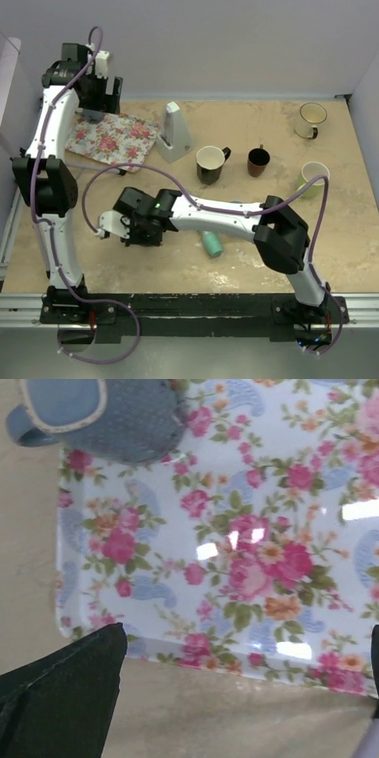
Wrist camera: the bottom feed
**does the point at (327, 467) exceed 100 millimetres in distance from the camera
Reply YES or NO.**
YES

**Which is at a greater distance from the camera, the floral tray @ (289, 542) or the point at (80, 715)?**
floral tray @ (289, 542)

**At what distance from the camera does the point at (177, 505) appear? In mm, please. Just the number.**
291

**Estimate the distance that separates the point at (18, 625) and the floral tray @ (289, 542). In mm, please. Just the number.**
219

**Range to the point at (322, 681)? In mm, please. Just the number.**
282

**What is the distance between the camera and the point at (142, 550)? In mm, please. Just the number.**
305

**the point at (18, 625) vs the point at (329, 480), which is further away**
point at (18, 625)

**how far is the point at (322, 681) from the point at (177, 505) in real life
In mm, please. Just the number.**
159

